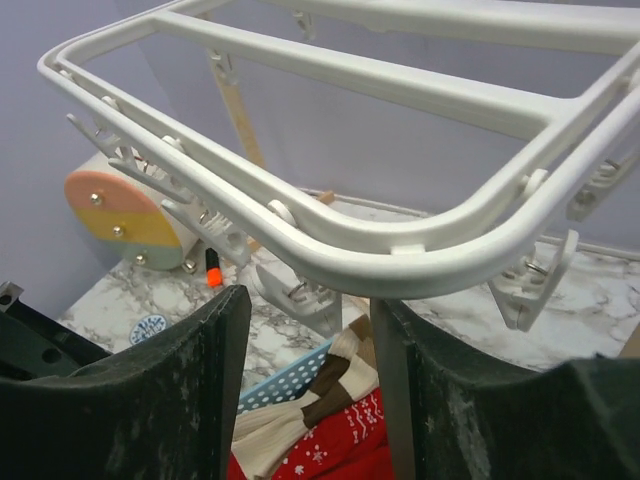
camera distance: the spot at pixel (x=229, y=48) less than the spot at pixel (x=51, y=94)? -> yes
depth from camera for the spot at pixel (x=99, y=366)
In cm, please. No need to be exact. -> 7 centimetres
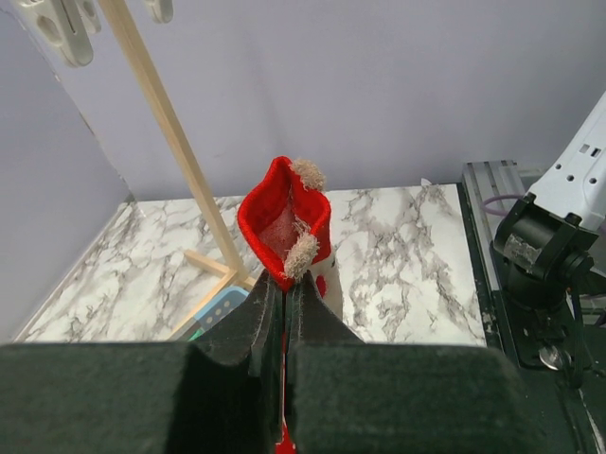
camera distance: the spot at pixel (x=177, y=199) less than the spot at pixel (x=530, y=304)? -> no
depth from camera for the spot at pixel (x=239, y=165)
In cm, please. No need to be exact. -> 79 centimetres
